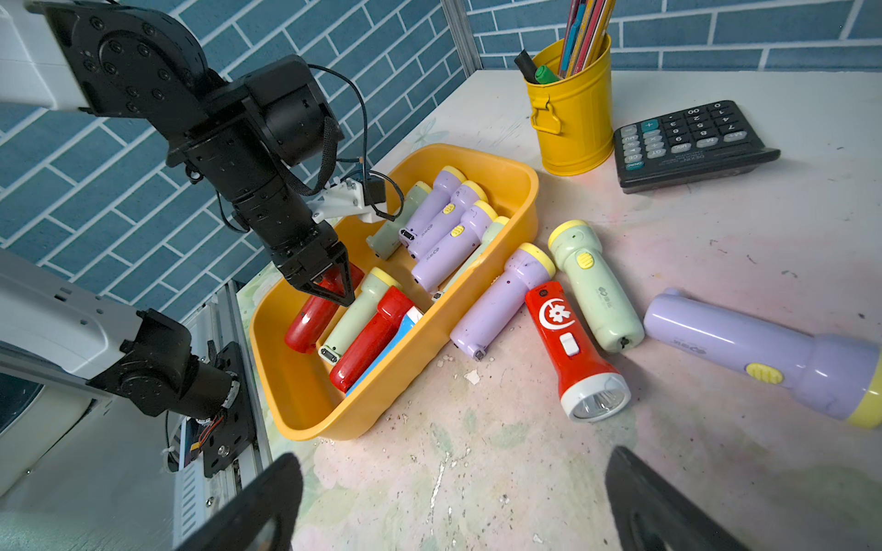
Say someone nudges the gripped pale green flashlight located at 574,244 straight away from the middle of the picture. Would it slide left or right?
(A) right
(B) left
Answer: (A)
If the gripped pale green flashlight located at 574,244 were knocked directly away from the red flashlight located at 393,306, would it slide toward the left or right edge of the picture?
(A) left
(B) right
Answer: (B)
Imagine a barrier running down the right edge of the frame. Which would be nearer to it sideways, the lilac flashlight located at 528,272 or the red flashlight located at 393,306?
(A) the lilac flashlight
(B) the red flashlight
Answer: (A)
Is 'go right' good advice for getting the gripper to the lilac flashlight located at 528,272, judging by the camera view?
(A) no
(B) yes
Answer: (B)
